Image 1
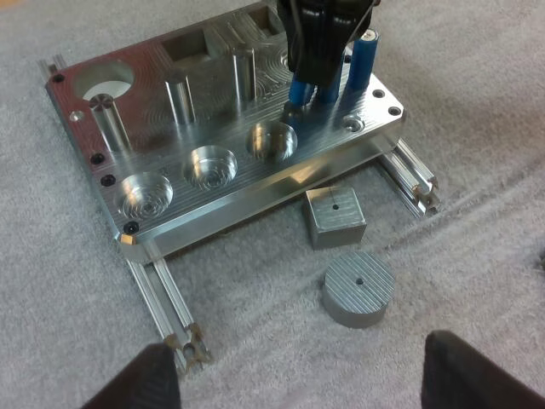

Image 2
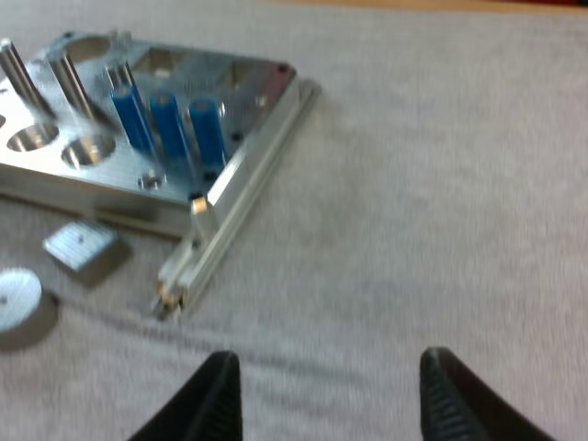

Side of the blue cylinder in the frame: left.
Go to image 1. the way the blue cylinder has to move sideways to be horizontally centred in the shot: left.
